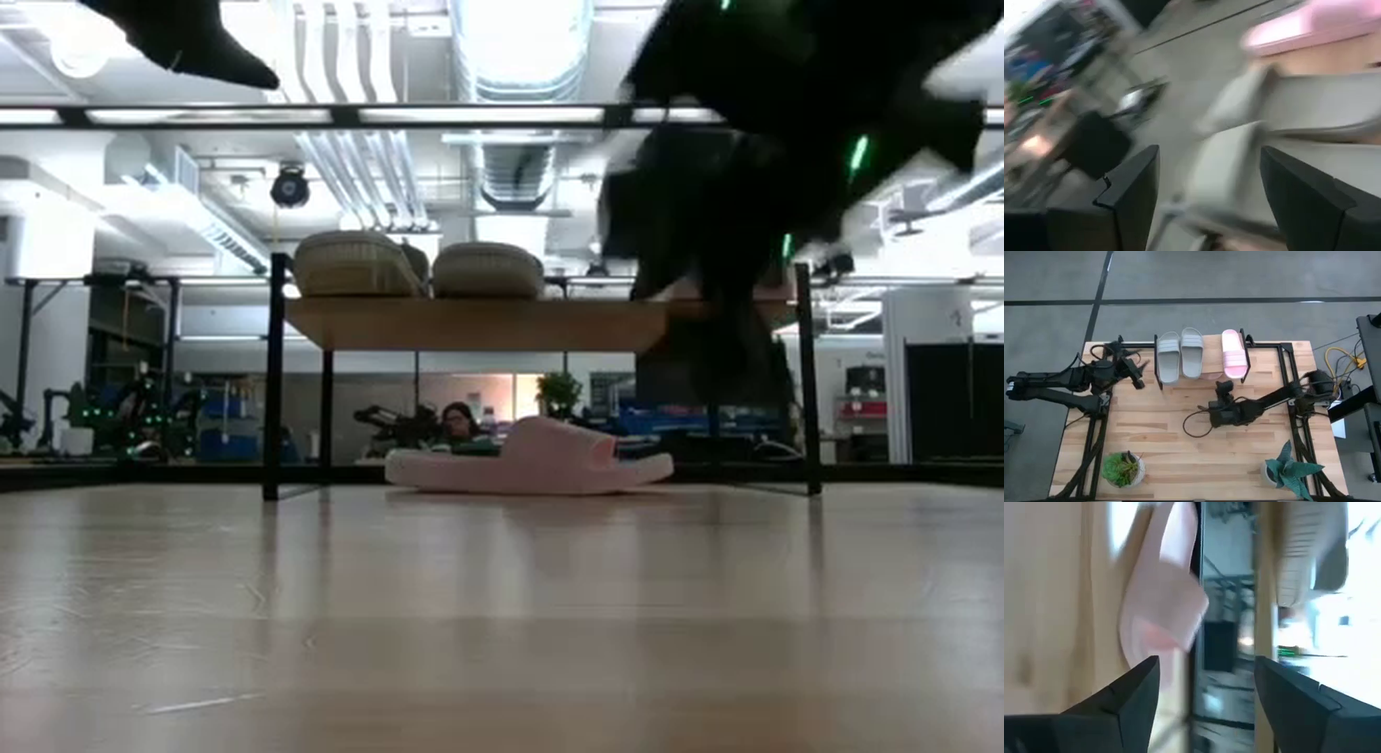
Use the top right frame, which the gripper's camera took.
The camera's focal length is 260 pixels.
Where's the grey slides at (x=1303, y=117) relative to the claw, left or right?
right
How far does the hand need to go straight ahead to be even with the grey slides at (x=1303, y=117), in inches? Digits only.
6.5
